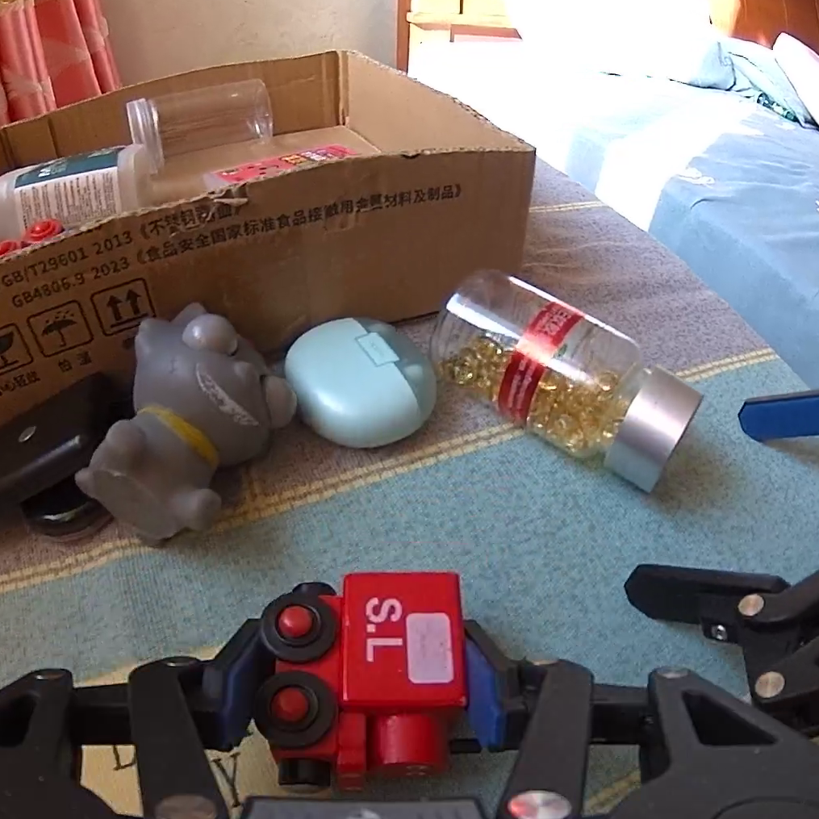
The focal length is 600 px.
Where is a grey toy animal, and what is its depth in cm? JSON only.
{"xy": [192, 409], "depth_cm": 16.8}
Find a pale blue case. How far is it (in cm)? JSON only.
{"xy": [361, 389], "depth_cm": 19.9}
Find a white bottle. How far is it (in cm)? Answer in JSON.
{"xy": [63, 188], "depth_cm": 23.8}
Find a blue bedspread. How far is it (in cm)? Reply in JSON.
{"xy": [732, 160], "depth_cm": 71.7}
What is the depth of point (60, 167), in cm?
23.8
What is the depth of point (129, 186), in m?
0.248
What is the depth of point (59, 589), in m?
0.178
